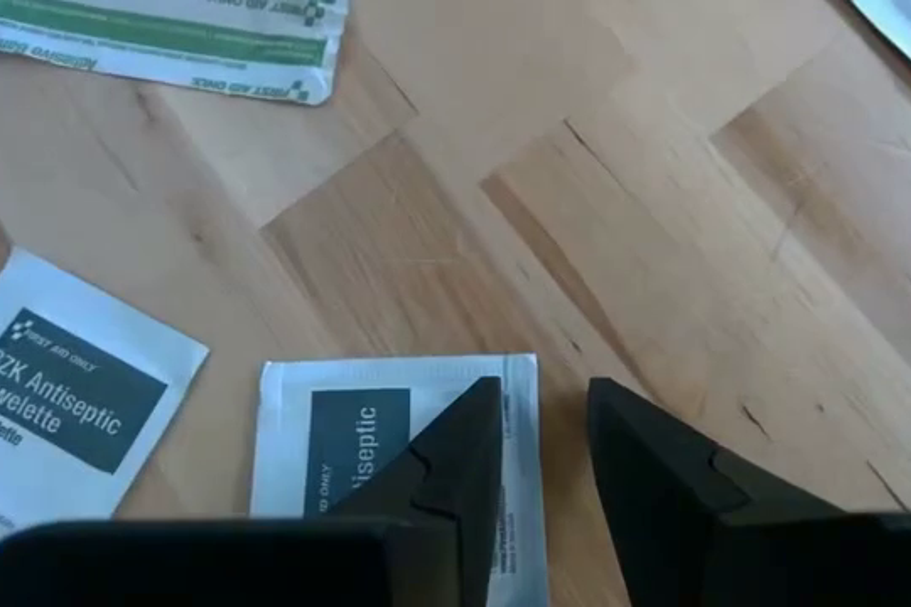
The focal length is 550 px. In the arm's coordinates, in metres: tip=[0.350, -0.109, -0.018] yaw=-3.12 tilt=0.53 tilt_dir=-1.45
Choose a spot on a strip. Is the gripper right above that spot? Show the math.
Strip: pixel (171, 42)
Spot straight below the gripper: (549, 397)
Gap right in the image ≈ -0.081 m
Gap up in the image ≈ 0.075 m
Image right, in the arm's axes = (cos(yaw), sin(yaw)) = (cos(-3.12), sin(-3.12)) = (-1.000, -0.022)
Image up, in the arm's axes = (-sin(yaw), cos(yaw)) = (0.022, -1.000)
Move = gap right * image right + gap up * image up = -0.081 * (-1.000, -0.022) + 0.075 * (0.022, -1.000) = (0.083, -0.073) m
New position = tip + move = (0.350, -0.109) + (0.083, -0.073) = (0.433, -0.182) m
Distance to move = sqrt(0.083^2 + (-0.073)^2) = 0.111 m
Lined up (within 0.02 m)? 0.111 >= 0.02, so no
